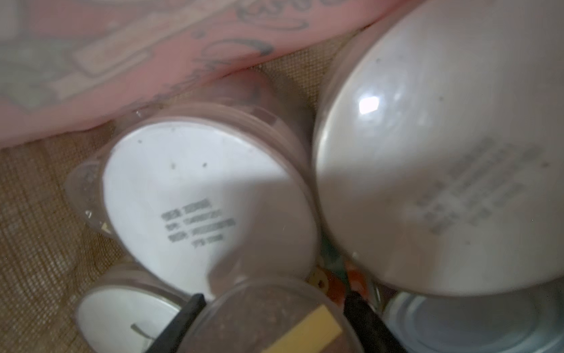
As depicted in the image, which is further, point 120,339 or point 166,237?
point 120,339

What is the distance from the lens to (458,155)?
6.3 cm

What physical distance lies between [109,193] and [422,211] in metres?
0.11

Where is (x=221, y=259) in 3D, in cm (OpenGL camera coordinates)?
(-2.4, -3.0, -8.7)

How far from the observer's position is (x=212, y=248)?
8.5cm

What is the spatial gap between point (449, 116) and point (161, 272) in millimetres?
113

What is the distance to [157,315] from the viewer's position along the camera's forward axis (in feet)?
0.35

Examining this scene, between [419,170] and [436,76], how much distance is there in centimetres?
2.3

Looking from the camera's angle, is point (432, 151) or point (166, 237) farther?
point (166, 237)

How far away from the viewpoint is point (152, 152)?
7.4 cm

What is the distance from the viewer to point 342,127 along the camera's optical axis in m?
0.06

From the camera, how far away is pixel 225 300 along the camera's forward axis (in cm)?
7.1

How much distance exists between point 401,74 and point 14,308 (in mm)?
212

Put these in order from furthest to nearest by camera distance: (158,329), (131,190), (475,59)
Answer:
(158,329), (131,190), (475,59)

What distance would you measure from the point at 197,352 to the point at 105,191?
0.202 ft

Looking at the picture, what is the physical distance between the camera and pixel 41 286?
132 mm

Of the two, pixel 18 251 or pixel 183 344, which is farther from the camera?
pixel 18 251

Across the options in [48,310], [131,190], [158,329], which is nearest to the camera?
[131,190]

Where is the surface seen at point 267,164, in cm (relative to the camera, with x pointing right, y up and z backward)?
(-0.5, 0.4, -7.0)

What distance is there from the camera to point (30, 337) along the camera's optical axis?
12.7cm

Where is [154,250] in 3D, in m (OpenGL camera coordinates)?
(-0.051, -0.028, -0.089)

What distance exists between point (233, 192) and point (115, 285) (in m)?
0.08

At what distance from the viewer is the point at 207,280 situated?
0.09 metres
